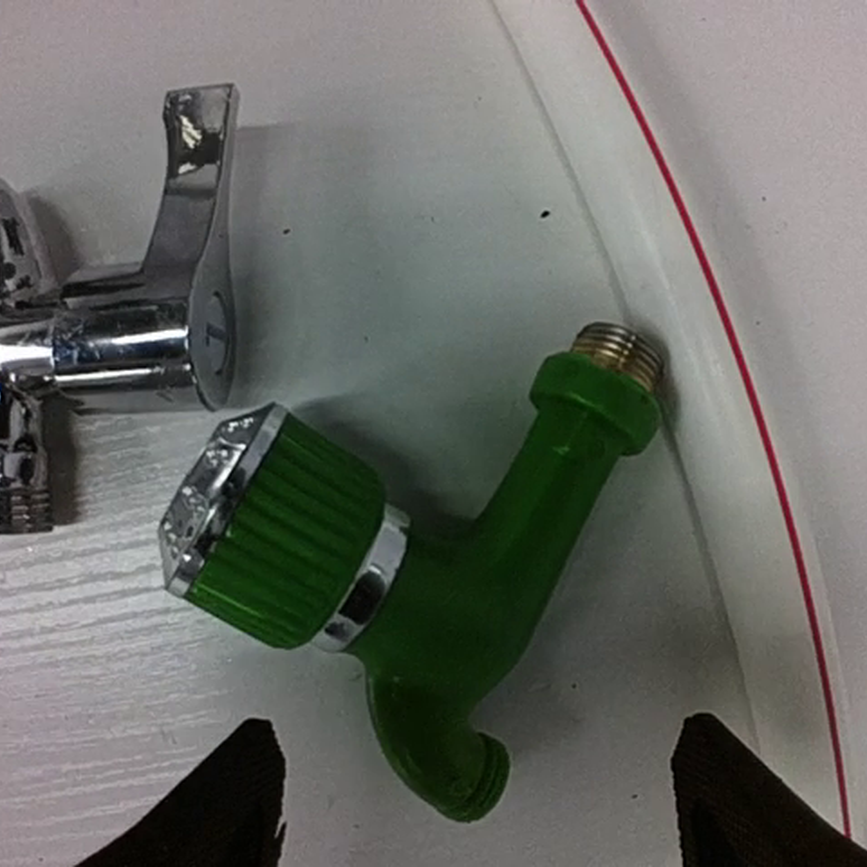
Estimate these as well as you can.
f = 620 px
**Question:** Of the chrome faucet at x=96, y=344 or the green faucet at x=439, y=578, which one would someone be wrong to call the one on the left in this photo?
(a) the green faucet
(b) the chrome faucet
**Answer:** (a)

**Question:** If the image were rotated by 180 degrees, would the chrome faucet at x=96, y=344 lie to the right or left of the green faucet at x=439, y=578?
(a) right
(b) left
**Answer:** (a)

